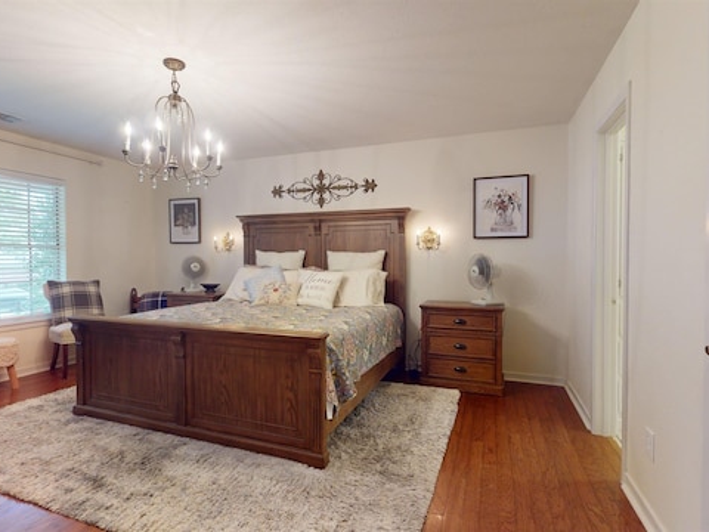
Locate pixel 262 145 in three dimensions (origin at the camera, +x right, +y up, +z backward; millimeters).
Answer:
(-1024, 1318, -4342)

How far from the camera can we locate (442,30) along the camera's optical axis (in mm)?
2177

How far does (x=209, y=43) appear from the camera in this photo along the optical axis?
2223 millimetres

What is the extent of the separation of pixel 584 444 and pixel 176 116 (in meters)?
3.87

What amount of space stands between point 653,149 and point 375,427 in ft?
7.22

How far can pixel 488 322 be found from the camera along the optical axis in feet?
11.8

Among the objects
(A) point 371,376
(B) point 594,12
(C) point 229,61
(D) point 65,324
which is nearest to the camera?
(B) point 594,12

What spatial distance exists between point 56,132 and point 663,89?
466cm

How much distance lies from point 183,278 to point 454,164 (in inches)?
147

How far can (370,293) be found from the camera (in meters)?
3.83

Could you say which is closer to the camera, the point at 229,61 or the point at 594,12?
the point at 594,12

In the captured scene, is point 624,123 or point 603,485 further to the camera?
point 624,123

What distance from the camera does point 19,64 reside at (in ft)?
7.78

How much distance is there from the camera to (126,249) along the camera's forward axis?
5016mm

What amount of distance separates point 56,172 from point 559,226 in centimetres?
520

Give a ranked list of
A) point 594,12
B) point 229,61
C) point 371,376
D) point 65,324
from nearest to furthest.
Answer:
point 594,12, point 229,61, point 371,376, point 65,324

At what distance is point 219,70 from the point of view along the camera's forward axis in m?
2.54

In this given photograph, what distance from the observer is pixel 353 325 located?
2.88 metres

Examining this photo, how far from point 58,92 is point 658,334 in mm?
3922

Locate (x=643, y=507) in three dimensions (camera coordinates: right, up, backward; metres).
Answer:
(1.29, -1.09, -1.88)

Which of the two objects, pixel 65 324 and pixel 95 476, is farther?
pixel 65 324

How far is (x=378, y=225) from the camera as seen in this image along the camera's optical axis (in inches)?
170

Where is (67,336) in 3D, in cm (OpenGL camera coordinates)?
(-282, -69, -378)
